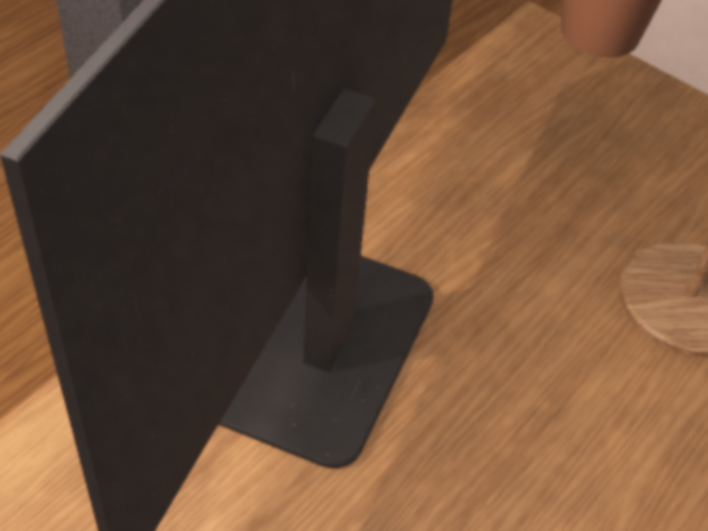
hey which is further back, the point at <547, 133> or the monitor at <248, 165>
Tell me briefly.
The point at <547, 133>, I'd say.
Where along the depth axis is the point at <154, 509>, counting from the camera? Tell me briefly.
Roughly 708 mm from the viewpoint.
The point at <334, 192> to the monitor at <248, 165>, how far? Tell me briefly.
Around 139 mm, point to point.
What is the Euclidean distance between the point at <131, 31> and the point at <202, 403>? Tell me briefly.
Around 326 mm.
Work out whether the point at <131, 31> or the point at <334, 192> is the more distant one. Tell me briefly.
It's the point at <334, 192>.
Say the depth of the point at <202, 403>. Tell me briefly.
About 728 mm.
